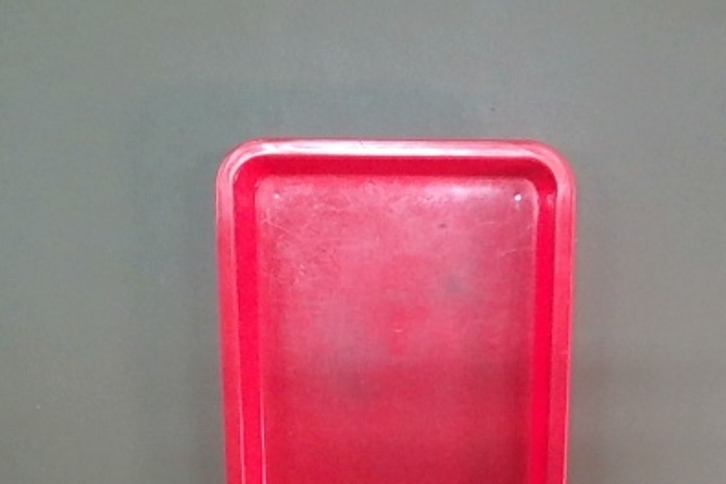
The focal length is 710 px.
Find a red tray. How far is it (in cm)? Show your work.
Pixel: (396, 272)
Opposite edges: (222, 353), (569, 353)
Apparent span = 569 - 222 = 347 px
True span: about 26.5 cm
Depth = focal length * true span / apparent span = 710 * 26.5 / 347 = 54.2 cm
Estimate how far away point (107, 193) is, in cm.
54.8
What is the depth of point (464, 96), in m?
0.542
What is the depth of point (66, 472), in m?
0.582
